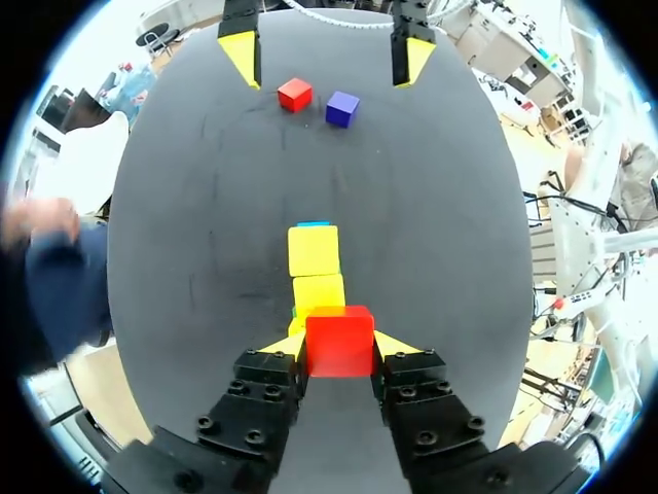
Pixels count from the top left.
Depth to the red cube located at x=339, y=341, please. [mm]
94

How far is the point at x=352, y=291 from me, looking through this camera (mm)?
224

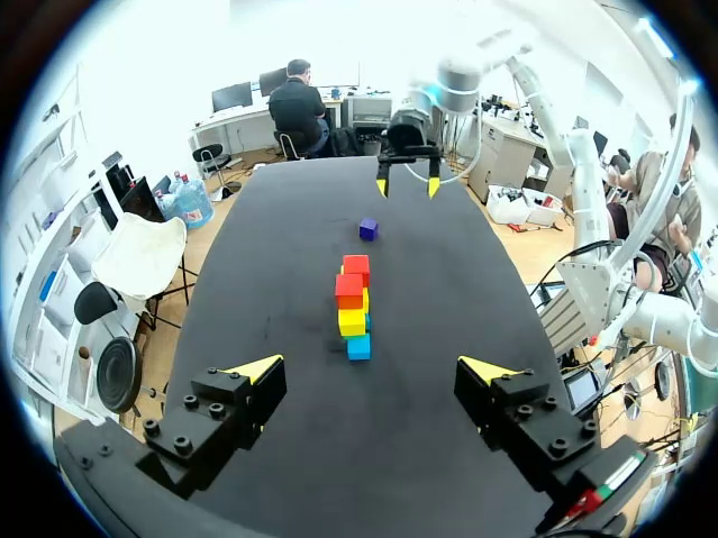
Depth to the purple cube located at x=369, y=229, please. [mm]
471

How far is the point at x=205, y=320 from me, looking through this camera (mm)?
360

